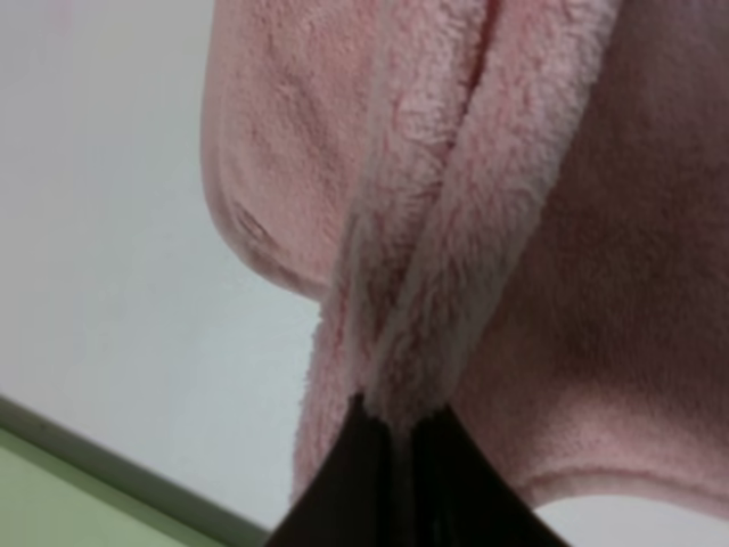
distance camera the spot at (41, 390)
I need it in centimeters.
The spot at (41, 390) sits about 27 centimeters away.
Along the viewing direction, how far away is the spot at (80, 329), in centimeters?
Somewhere near 25 centimeters.
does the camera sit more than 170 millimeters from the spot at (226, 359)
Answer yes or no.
Yes.
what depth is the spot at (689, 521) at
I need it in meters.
Estimated at 0.19 meters.
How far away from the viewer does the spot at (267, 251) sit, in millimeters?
Looks like 216 millimeters.
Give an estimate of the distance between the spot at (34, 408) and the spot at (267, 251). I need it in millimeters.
That's roughly 127 millimeters.
